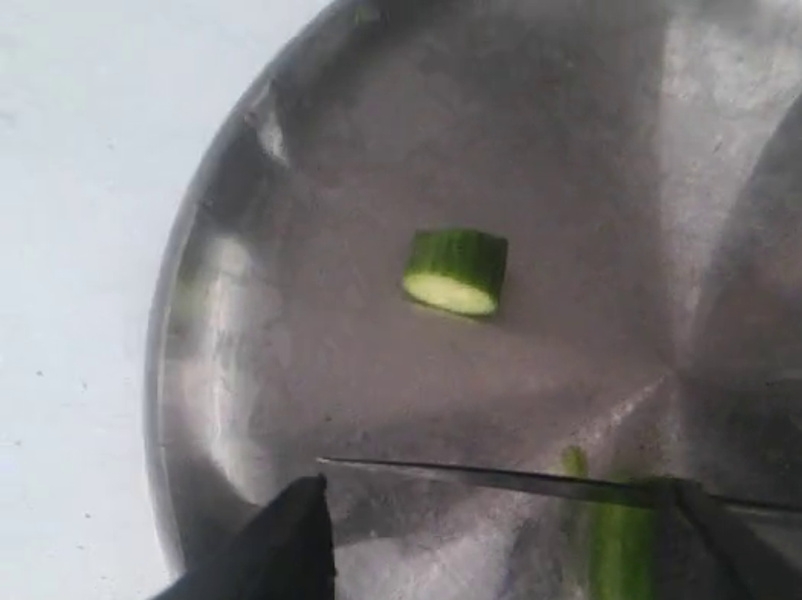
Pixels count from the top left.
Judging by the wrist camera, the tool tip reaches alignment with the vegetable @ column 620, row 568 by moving down.
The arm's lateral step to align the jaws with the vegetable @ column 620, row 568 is 3 cm right.
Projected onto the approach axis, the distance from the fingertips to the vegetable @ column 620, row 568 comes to 3 cm.
